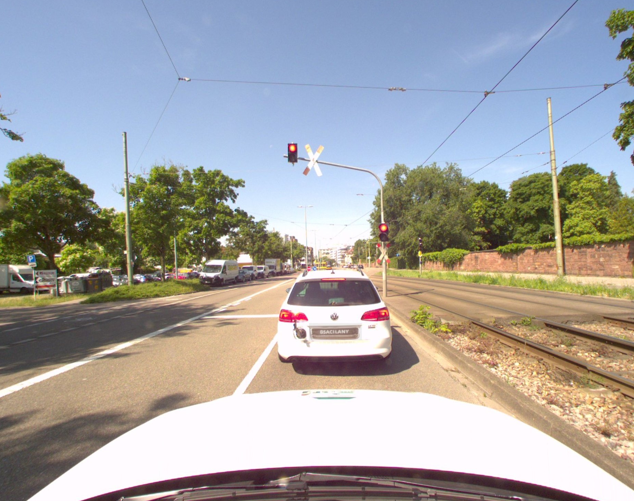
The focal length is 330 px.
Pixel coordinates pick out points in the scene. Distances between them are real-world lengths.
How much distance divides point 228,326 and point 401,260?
60064 millimetres

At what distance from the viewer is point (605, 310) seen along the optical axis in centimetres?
807

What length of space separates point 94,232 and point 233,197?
42.3 feet

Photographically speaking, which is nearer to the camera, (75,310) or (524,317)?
(524,317)

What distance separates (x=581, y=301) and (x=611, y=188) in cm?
8655

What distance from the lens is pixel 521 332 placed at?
6708 millimetres

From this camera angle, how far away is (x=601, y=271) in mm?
17460

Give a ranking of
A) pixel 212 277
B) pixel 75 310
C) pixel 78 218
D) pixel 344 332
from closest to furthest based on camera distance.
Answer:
pixel 344 332 < pixel 75 310 < pixel 78 218 < pixel 212 277

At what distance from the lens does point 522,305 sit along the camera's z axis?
934 centimetres

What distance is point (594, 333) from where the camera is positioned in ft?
19.0

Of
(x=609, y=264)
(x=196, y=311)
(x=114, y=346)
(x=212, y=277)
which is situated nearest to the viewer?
(x=114, y=346)

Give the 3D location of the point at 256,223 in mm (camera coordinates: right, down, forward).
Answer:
(-10281, -4435, 57432)

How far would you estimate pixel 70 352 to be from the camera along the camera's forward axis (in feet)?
20.9

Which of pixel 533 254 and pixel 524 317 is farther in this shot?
pixel 533 254

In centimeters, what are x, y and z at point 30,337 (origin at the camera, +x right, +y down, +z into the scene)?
(-738, 222, 870)

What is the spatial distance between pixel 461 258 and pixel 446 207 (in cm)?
1887

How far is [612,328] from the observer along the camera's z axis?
6.91 meters

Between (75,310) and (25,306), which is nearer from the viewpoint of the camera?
(75,310)

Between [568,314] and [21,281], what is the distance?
4523 centimetres

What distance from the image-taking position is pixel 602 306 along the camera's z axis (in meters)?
8.72

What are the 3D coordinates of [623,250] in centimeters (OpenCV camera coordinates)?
(1516, 1, 1611)

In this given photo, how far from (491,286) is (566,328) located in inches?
399

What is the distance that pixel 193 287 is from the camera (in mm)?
25943
